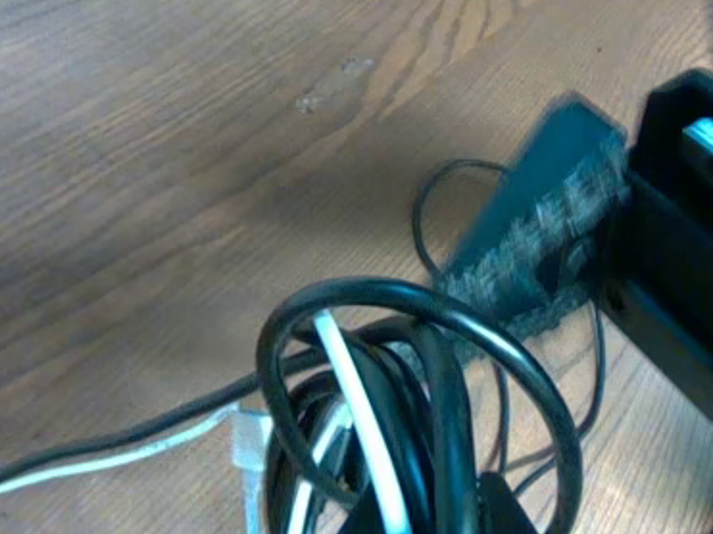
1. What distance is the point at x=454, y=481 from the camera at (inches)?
Roughly 3.0 in.
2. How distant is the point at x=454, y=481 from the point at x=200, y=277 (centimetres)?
It's about 32.9 cm.
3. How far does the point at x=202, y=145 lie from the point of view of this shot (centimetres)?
I'd say 42.8 cm.
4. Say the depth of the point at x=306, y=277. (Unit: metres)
I'd say 0.405 m.
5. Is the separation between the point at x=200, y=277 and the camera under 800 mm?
yes
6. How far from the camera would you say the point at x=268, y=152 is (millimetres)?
The depth is 439 mm.
